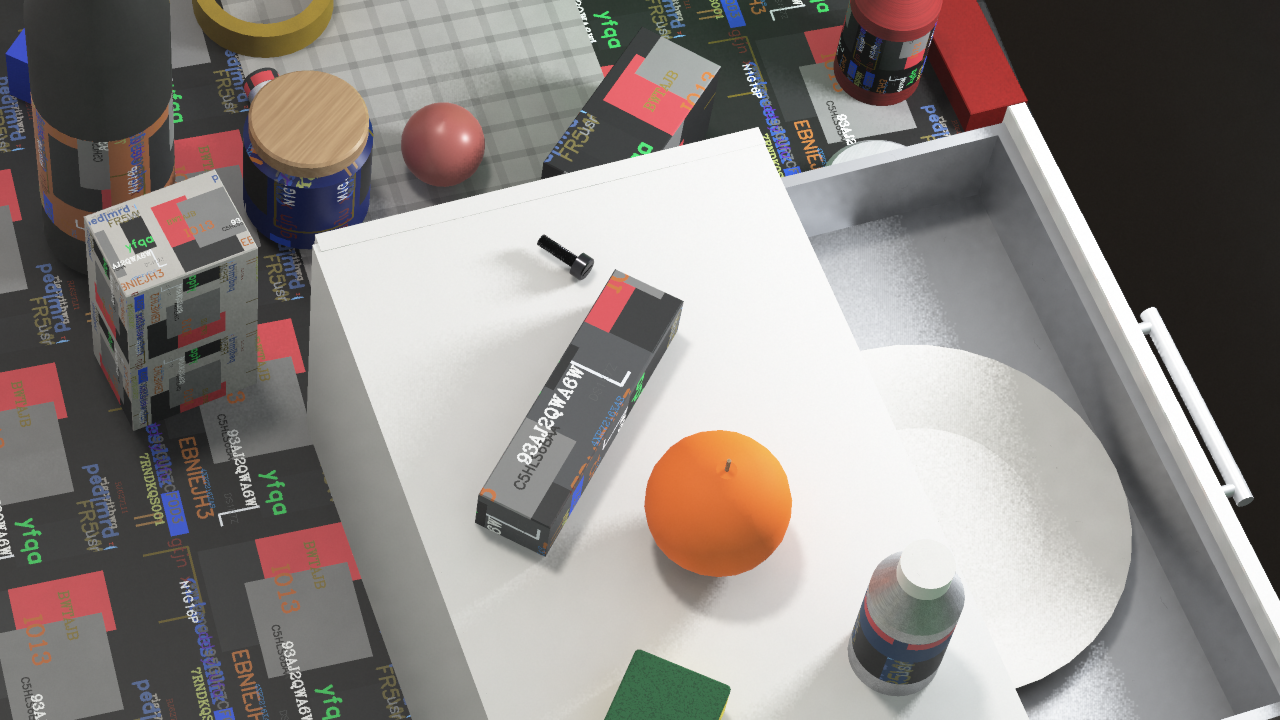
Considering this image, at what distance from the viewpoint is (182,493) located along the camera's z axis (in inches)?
80.97

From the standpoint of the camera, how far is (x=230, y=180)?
7.170ft

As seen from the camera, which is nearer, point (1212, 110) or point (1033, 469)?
point (1033, 469)

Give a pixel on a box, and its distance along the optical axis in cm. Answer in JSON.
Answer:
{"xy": [578, 413], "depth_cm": 183.2}

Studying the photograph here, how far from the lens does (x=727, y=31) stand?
2.296m

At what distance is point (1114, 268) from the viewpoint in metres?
2.545

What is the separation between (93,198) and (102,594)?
0.253m

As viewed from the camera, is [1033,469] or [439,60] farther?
[439,60]

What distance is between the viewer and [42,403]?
2.080 metres

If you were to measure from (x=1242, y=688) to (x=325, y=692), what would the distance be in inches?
21.89

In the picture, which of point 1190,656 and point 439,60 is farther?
point 439,60

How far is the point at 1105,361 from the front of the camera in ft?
6.477

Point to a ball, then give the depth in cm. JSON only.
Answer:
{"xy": [442, 144], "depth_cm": 215.5}

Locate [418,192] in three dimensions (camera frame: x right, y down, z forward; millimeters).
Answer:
(-150, -114, 2195)

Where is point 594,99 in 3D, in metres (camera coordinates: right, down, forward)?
(-0.030, -0.174, 2.157)

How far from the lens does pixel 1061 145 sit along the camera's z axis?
8.543 feet

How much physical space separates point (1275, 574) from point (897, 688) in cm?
65.3

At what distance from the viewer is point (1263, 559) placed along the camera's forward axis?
237.3 cm

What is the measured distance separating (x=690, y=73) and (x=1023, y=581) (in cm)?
44.3
